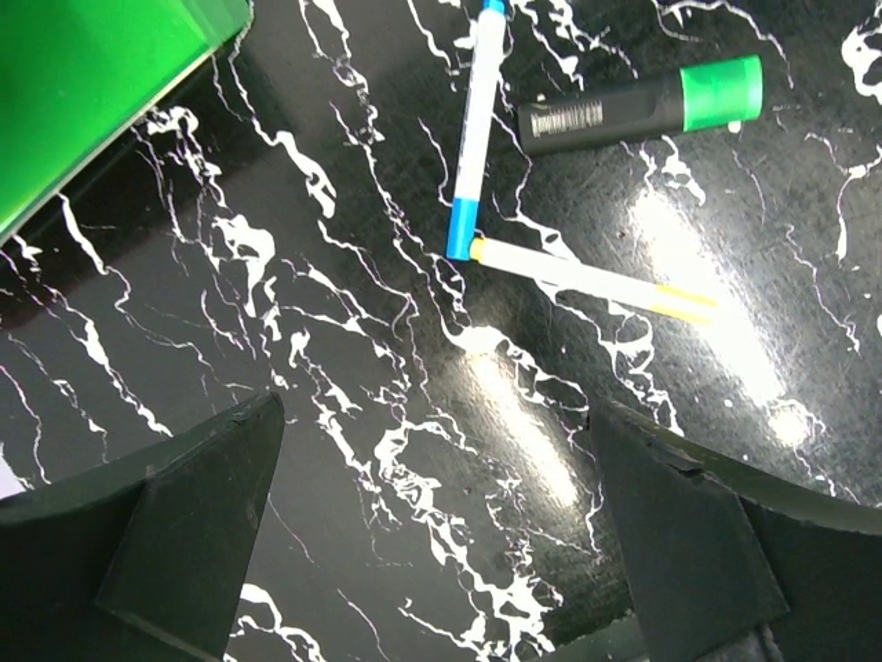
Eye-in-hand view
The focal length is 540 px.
Say whether the blue-capped marker is less than 110 mm from the pincer tips.
Answer: no
side-to-side offset of the green cap from fingertips
Answer in mm.
Answer: 123 mm to the right
Tool tip moves 120 mm along its heading. Still short of the green cap afterwards?
Answer: yes
